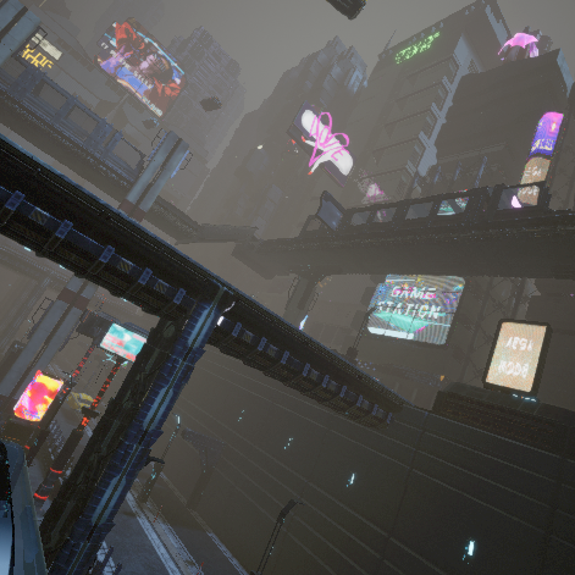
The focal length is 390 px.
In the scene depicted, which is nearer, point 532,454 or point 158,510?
point 532,454

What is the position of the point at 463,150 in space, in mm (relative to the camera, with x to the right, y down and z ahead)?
(20918, -16303, 45669)

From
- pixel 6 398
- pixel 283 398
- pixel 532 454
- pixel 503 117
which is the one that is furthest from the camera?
pixel 503 117

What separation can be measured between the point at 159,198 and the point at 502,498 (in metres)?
34.7

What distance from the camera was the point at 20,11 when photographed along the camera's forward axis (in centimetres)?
2936

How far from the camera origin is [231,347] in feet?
51.0

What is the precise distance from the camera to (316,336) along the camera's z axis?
52612mm

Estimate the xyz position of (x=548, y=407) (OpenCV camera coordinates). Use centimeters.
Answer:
(1163, 530, 1725)

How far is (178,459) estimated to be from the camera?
33.8 meters

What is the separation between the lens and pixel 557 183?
46.5 meters

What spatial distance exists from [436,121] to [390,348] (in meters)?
43.4

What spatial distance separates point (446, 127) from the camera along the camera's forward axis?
1897 inches

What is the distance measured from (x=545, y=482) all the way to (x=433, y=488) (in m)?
4.64

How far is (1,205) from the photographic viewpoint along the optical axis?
1078 cm

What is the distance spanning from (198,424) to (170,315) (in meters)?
22.8

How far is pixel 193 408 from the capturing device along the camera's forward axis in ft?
118

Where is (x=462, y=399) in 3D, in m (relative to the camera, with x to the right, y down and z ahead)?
(8.87, 5.67, 19.76)

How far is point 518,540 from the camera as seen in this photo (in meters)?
15.0

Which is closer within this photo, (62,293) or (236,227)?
(62,293)

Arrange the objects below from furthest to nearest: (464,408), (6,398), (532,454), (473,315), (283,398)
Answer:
(473,315) → (6,398) → (283,398) → (464,408) → (532,454)

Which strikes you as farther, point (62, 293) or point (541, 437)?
point (62, 293)

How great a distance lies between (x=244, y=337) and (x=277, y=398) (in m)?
14.6

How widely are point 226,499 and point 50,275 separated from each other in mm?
44865
